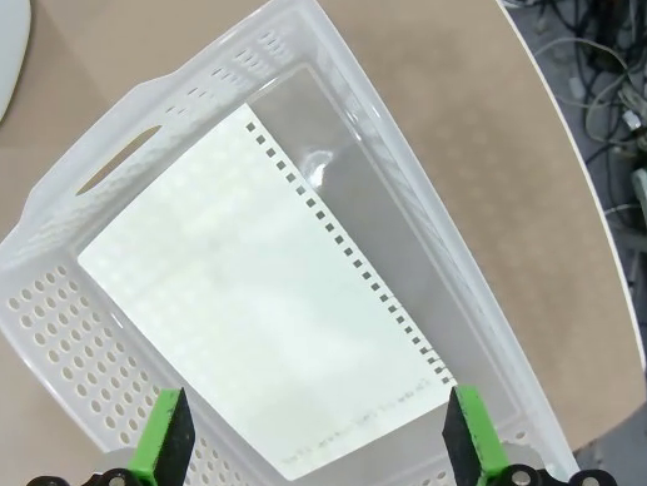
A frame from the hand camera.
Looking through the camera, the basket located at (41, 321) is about 21.2 centimeters away.
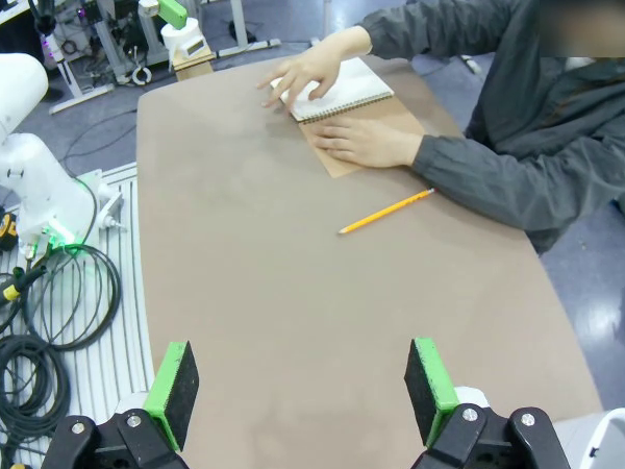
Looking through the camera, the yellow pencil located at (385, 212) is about 56.6 centimeters away.
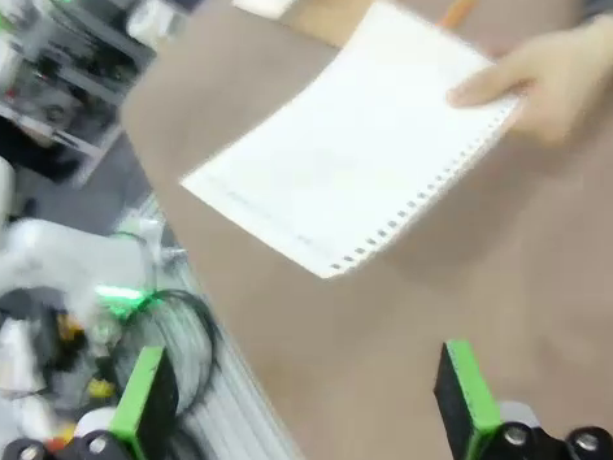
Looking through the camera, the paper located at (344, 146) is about 28.9 centimeters away.
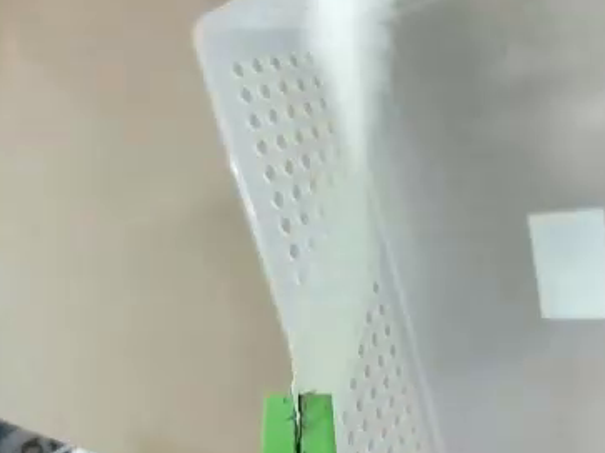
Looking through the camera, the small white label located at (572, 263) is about 24.8 centimeters away.
